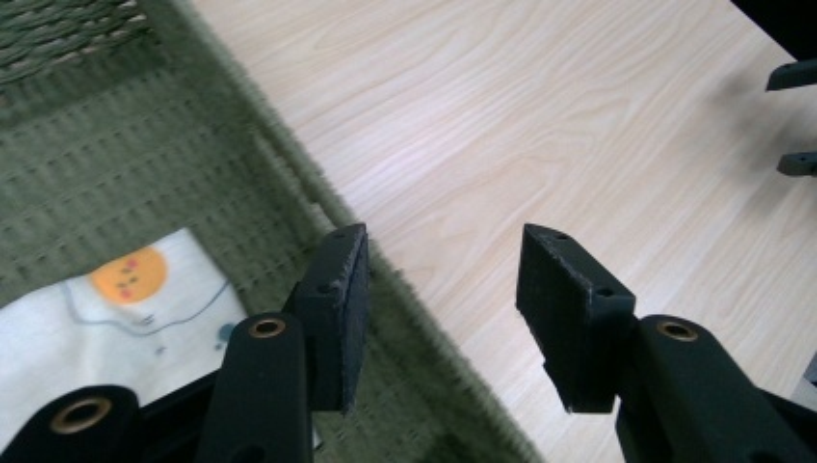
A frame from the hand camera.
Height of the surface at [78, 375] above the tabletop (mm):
31
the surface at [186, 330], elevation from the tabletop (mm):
18
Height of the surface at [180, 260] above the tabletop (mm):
16
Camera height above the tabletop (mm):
259
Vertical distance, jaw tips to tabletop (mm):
153
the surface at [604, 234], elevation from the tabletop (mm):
0
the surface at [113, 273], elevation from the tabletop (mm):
23
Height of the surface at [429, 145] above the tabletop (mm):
0
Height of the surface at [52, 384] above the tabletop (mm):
32
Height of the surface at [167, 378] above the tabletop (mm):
22
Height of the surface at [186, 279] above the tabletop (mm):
17
